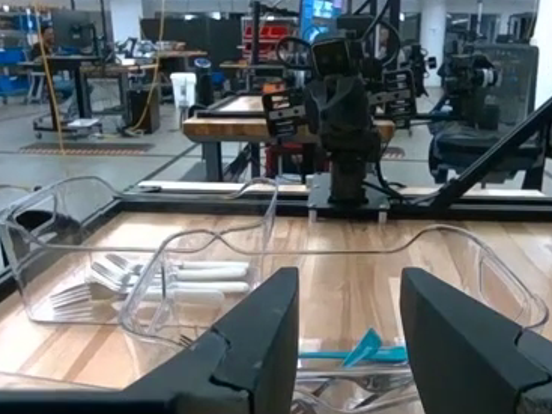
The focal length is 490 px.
[INFO] distance the spot at pixel <432, 26> to the spot at pixel <149, 363> (m): 4.95
[INFO] the spot at pixel <465, 65>–the spot at pixel <146, 313> distance (m): 1.62
[INFO] depth to the spot at pixel <146, 106> (m): 5.48
[INFO] Euclidean the spot at pixel <464, 310>–the spot at pixel <447, 167> (m): 2.97
[INFO] the spot at pixel <465, 65>-the spot at pixel <464, 310> closer to camera: spot at pixel <464, 310>
[INFO] estimated depth of the spot at pixel <146, 313> (m): 0.50
[INFO] the spot at pixel <149, 363> distance from lens (m): 0.41
